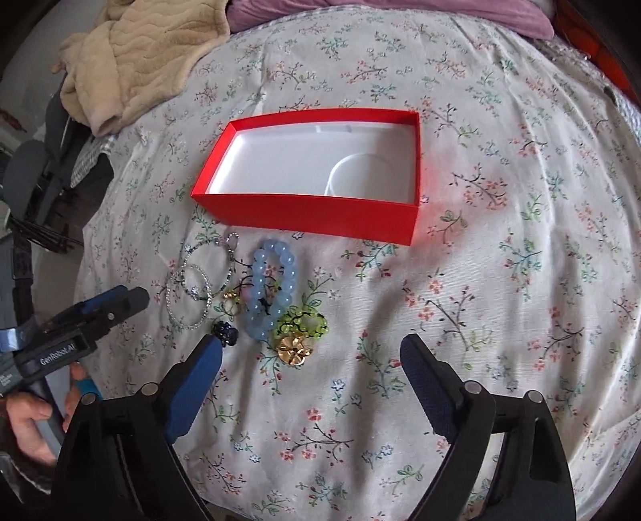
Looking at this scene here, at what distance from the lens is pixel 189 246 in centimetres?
23.3

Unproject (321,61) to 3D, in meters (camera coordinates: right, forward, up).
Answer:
(0.011, 0.244, 0.284)

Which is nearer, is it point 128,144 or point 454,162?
point 454,162

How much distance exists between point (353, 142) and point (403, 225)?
81 millimetres

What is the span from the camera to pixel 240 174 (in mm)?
199

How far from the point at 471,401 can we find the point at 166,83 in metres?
0.597

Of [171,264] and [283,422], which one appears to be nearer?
[283,422]

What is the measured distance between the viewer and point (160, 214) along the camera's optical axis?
0.858ft

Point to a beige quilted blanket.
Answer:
[136,55]

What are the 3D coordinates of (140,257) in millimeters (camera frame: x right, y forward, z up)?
(-220, 258, 17)

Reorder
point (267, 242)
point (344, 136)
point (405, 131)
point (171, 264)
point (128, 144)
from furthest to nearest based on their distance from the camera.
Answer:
point (128, 144) > point (171, 264) > point (267, 242) > point (344, 136) > point (405, 131)

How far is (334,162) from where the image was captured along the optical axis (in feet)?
0.584

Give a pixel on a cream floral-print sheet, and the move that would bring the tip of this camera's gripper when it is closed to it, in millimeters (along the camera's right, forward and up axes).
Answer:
[500,249], offset (146, 23, 54)

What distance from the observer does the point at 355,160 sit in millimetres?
173

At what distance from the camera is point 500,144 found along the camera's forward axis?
0.169 metres

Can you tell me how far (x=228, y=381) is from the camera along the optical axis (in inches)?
7.52

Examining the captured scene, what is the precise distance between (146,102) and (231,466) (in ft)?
2.119

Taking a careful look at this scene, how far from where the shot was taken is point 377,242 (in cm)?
18.8

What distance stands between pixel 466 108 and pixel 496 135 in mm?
45
